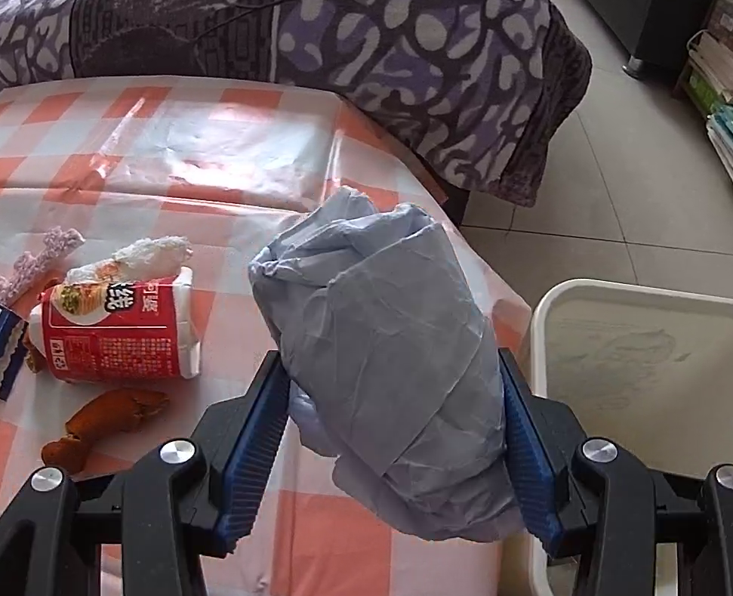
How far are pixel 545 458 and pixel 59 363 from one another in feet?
0.770

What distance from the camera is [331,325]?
0.096m

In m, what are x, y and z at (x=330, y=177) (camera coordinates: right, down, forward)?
(-0.027, -0.088, 0.336)

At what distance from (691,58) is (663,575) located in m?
1.068

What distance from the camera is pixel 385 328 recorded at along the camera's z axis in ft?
0.311

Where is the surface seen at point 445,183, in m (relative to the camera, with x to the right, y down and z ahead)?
(0.097, -0.139, 0.551)

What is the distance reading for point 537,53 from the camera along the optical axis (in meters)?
0.398

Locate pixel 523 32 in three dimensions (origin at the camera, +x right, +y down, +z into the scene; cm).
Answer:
(15.2, -25.6, 38.0)

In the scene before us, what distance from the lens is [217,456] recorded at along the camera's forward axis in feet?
0.258

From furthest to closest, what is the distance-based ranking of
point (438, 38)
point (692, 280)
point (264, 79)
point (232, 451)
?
1. point (692, 280)
2. point (264, 79)
3. point (438, 38)
4. point (232, 451)

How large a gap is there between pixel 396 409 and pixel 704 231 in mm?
847

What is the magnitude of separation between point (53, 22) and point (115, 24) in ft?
0.339

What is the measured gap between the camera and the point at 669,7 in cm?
73.8

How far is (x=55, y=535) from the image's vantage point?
53 millimetres

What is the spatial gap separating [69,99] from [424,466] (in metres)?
0.498

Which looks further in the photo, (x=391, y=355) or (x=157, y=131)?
(x=157, y=131)

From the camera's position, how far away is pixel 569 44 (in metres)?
0.417

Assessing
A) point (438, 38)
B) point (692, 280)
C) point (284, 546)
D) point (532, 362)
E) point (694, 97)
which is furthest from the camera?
point (694, 97)

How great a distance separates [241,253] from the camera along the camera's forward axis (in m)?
0.288

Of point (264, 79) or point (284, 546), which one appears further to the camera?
point (264, 79)

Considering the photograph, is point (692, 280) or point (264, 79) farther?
point (692, 280)

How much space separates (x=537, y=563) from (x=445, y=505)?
0.143m

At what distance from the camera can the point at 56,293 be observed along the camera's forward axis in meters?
0.209
